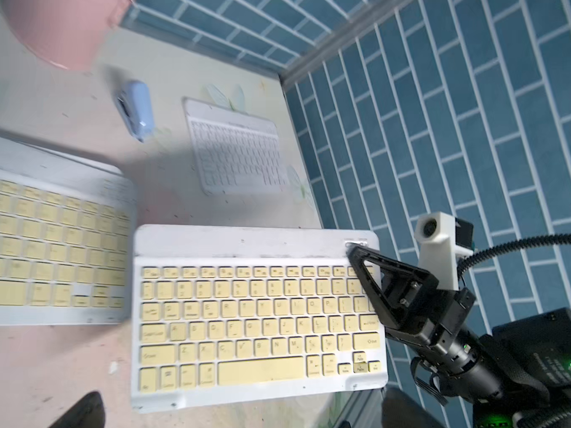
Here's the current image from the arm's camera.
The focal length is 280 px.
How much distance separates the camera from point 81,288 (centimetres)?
25.5 centimetres

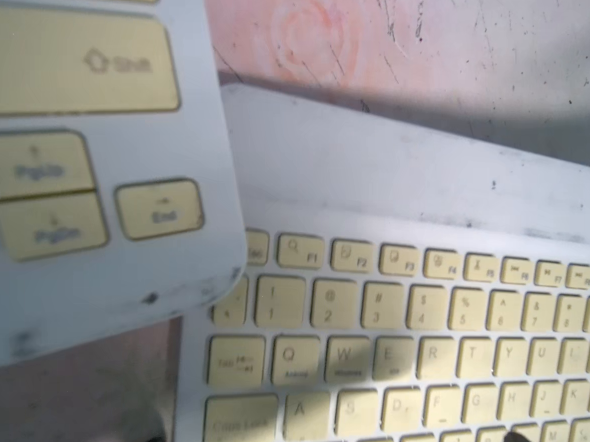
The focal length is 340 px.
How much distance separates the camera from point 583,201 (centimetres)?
11.3 centimetres

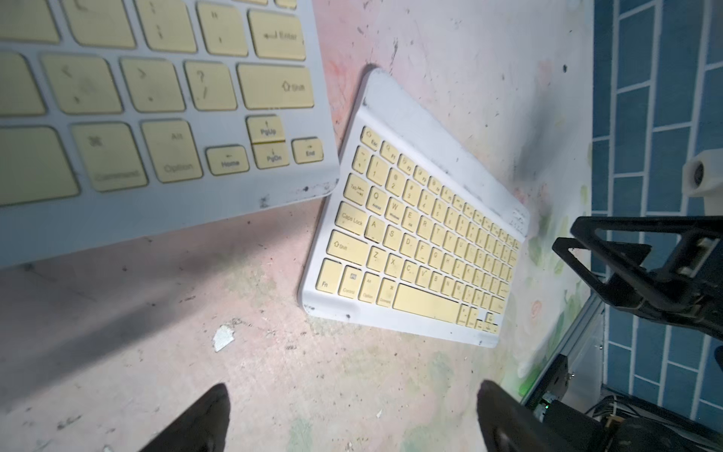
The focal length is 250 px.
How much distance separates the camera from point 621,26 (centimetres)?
35.7 centimetres

